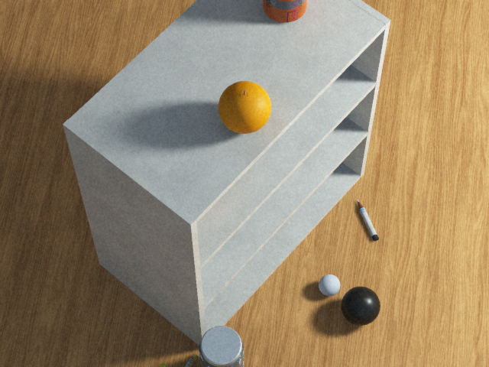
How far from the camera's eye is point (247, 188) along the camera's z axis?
6.512 feet

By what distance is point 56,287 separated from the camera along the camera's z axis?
2.28 metres

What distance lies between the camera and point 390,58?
99.08 inches

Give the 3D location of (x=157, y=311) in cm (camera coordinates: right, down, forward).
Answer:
(-16.0, 23.6, 225.5)

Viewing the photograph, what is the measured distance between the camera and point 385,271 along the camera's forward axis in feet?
7.52

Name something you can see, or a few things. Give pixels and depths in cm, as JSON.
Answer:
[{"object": "ball", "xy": [361, 306], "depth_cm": 218.7}]

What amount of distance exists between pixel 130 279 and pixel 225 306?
181 mm

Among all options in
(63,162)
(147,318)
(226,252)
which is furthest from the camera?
(63,162)

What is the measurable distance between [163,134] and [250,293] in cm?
52.1

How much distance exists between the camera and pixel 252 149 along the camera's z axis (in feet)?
5.99

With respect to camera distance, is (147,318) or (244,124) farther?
(147,318)

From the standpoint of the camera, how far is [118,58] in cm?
251.9

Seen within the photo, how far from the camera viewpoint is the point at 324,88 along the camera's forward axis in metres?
1.88

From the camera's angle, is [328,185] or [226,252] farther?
[328,185]

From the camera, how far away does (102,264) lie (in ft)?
7.53

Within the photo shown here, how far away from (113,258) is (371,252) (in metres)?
0.49

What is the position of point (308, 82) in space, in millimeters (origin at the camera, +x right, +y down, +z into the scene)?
(98, -155, 1881)

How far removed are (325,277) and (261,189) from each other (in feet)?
1.09
